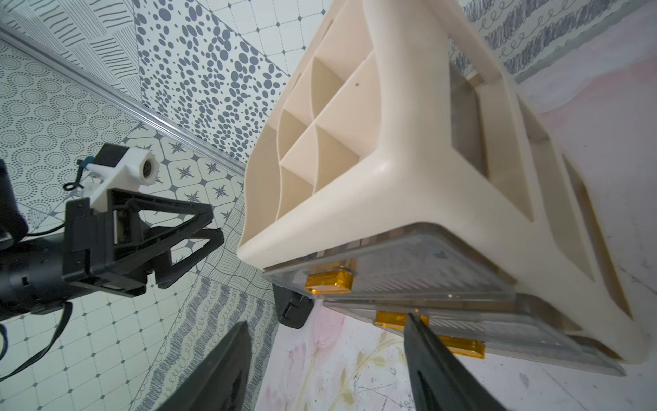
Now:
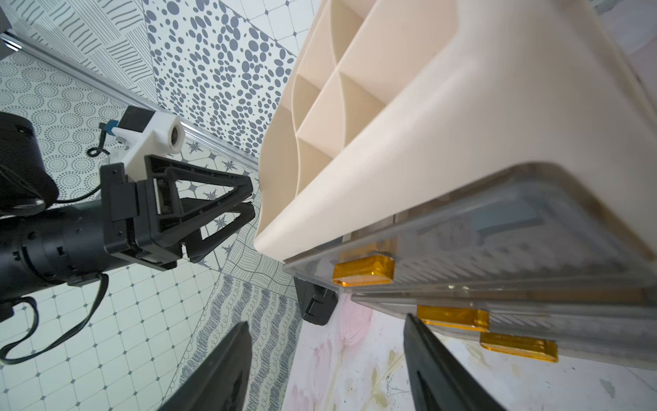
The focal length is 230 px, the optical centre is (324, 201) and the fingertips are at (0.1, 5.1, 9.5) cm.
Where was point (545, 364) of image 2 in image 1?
[480, 361]
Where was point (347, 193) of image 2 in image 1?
[314, 228]
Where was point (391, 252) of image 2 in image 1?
[351, 269]
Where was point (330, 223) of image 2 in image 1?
[302, 244]
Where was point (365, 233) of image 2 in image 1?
[337, 251]
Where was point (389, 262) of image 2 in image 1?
[349, 276]
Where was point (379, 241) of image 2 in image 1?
[342, 259]
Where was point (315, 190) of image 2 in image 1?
[291, 221]
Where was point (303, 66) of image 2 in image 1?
[289, 103]
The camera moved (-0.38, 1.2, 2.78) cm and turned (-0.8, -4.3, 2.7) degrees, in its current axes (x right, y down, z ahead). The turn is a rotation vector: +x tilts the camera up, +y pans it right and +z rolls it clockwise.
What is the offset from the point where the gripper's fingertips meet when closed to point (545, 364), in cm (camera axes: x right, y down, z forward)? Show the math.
Match in image 1: (480, 361)
Lens distortion: small
With the camera's turn undone = (480, 361) rotated by (0.8, 4.3, -2.7) degrees = (513, 357)
Parallax in x = 513 − 545 = -32 px
Pixels from centre = 513 − 324 = 189 px
Depth = (focal length × move right − pixels from centre × move ahead) ÷ parallax = (230 × (-0.38) − 189 × 2.78) ÷ (-32) = (-87.4 − 525.42) ÷ (-32) = -612.82 ÷ (-32) = 19.2 cm
Right of the camera ≈ 18.5 cm
Down from the camera ≈ 12.8 cm
From the fingertips = (right, down, depth) − fingertips = (18.5, 12.8, 19.2) − (0.1, 5.1, 9.5) = (18.4, 7.7, 9.7) cm
Would the fingertips close on that exact spot? no
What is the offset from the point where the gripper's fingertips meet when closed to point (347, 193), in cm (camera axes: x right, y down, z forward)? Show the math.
Match in image 1: (314, 228)
Lens distortion: small, but non-square pixels can throw off triangulation
Depth by eye ≈ 7.9 cm
Right of the camera = (x − centre x) × depth ÷ focal length = (347 − 324) × 7.9 ÷ 230 = 0.8 cm
Down from the camera = (y − centre y) × depth ÷ focal length = (193 − 201) × 7.9 ÷ 230 = -0.3 cm
From the fingertips = (right, down, depth) − fingertips = (0.8, -0.3, 7.9) − (0.1, 5.1, 9.5) = (0.7, -5.4, -1.6) cm
Would the fingertips close on that exact spot? no
